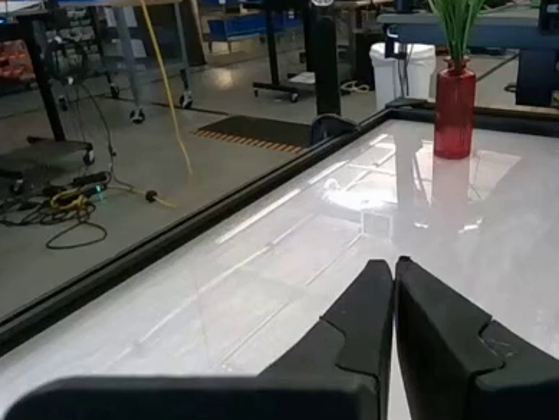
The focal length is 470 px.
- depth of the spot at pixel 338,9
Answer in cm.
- 239.3 centimeters
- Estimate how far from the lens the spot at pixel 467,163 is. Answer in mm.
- 592 millimeters
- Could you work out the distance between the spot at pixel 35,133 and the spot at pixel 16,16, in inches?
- 46.8 inches
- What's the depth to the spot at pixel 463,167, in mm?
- 579 millimeters
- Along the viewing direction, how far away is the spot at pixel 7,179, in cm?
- 305.8 centimeters
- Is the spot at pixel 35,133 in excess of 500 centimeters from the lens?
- No
